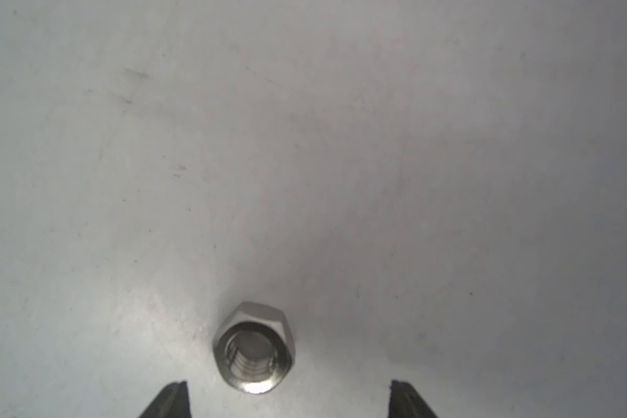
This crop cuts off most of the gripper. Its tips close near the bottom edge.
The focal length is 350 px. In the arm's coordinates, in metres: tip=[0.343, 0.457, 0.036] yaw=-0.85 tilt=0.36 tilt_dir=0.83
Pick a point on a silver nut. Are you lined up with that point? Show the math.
Silver nut: at (253, 349)
Going straight down, the gripper lands at: (297, 374)
Gap right in the picture ≈ -0.013 m
Gap up in the picture ≈ 0.008 m
Picture right, in the arm's axes = (cos(yaw), sin(yaw)) = (cos(-0.85), sin(-0.85)) = (0.660, -0.751)
Picture up, in the arm's axes = (-sin(yaw), cos(yaw)) = (0.751, 0.660)
Move = gap right * picture right + gap up * picture up = -0.013 * (0.660, -0.751) + 0.008 * (0.751, 0.660) = (-0.003, 0.015) m
Goal = tip + move = (0.343, 0.457) + (-0.003, 0.015) = (0.340, 0.472) m
Length of the move = sqrt((-0.003)^2 + 0.015^2) = 0.015 m
Lined up (within 0.02 m)? 0.015 < 0.02, so yes
